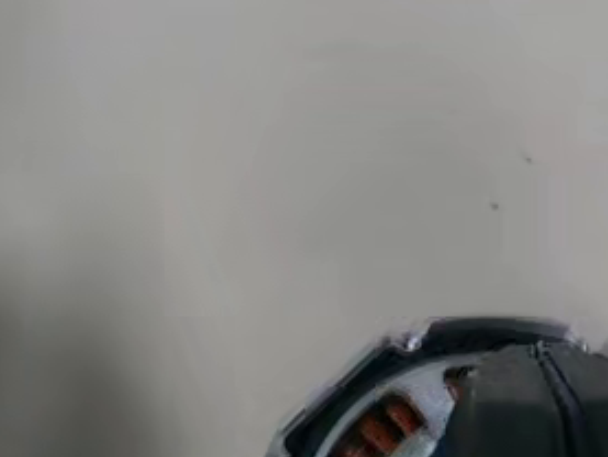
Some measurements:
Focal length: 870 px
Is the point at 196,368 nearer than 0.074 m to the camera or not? no
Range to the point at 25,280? 0.190 m
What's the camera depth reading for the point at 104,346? 0.181 m
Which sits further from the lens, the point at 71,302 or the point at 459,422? the point at 71,302
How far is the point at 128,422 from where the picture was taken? 0.169 m
